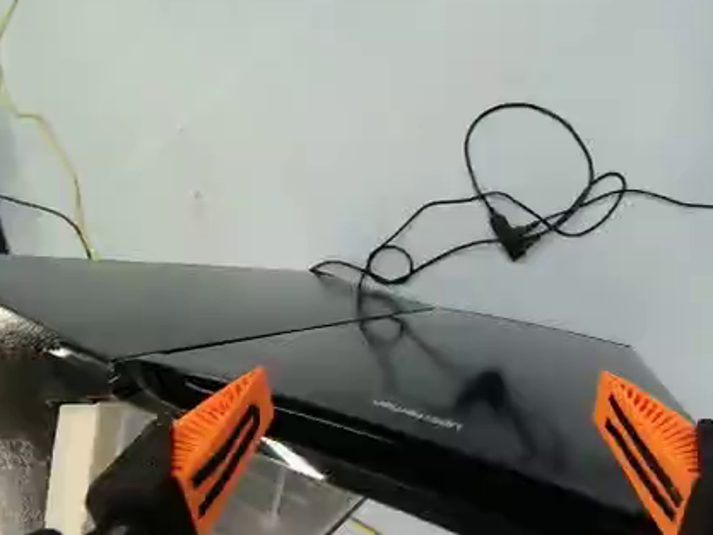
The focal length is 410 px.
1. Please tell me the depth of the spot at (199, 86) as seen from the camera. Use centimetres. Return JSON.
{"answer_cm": 152}
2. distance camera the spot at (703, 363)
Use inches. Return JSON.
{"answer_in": 30}
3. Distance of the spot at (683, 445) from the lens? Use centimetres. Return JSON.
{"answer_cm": 11}
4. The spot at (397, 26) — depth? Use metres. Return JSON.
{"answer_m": 1.16}
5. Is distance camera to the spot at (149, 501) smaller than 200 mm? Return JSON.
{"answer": true}
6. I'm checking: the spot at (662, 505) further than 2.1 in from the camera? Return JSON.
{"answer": true}
